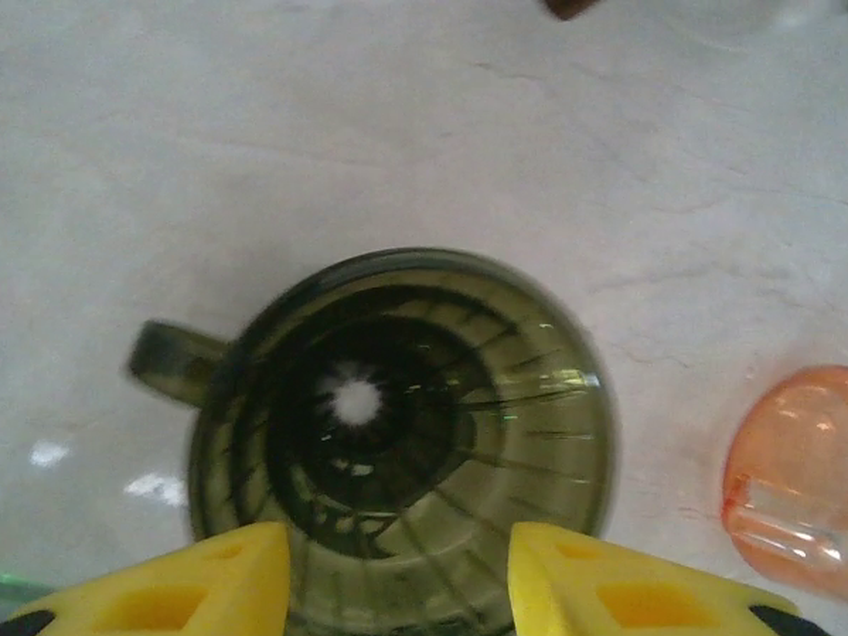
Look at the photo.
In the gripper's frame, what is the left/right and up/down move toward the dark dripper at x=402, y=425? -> 0.1 inches to the right, then 1.8 inches down
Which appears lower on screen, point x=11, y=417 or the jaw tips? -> the jaw tips
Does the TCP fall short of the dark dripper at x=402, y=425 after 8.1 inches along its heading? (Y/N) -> N
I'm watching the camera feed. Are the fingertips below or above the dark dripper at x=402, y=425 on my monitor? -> below
